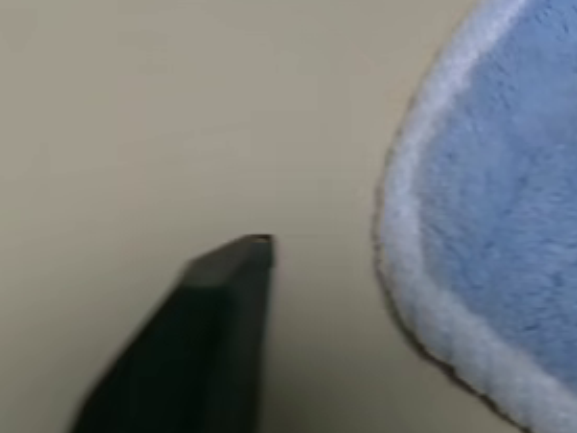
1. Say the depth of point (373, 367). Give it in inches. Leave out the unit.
5.3
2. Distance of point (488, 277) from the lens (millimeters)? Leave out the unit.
118
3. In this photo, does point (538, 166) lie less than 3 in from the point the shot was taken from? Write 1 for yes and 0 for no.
0
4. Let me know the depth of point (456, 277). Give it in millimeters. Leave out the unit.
122
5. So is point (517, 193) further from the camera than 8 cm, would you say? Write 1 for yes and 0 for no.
1
